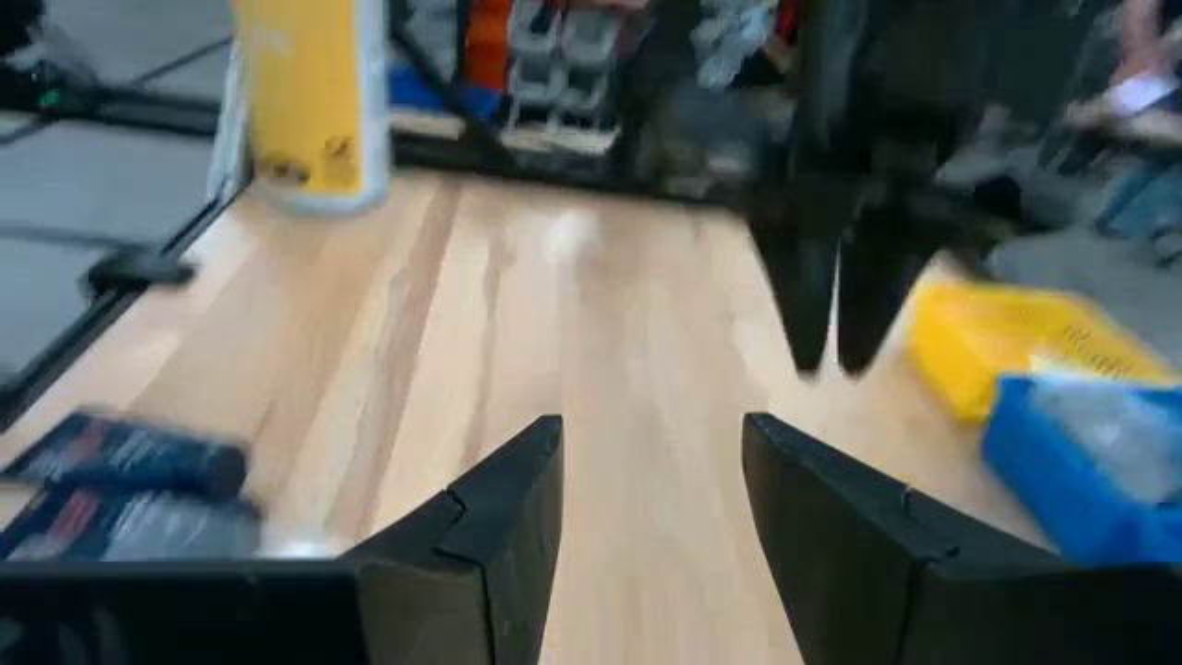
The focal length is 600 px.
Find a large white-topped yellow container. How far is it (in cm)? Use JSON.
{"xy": [309, 39], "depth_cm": 42.6}
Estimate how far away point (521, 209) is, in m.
0.59
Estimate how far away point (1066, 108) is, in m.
0.19
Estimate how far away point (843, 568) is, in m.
0.07
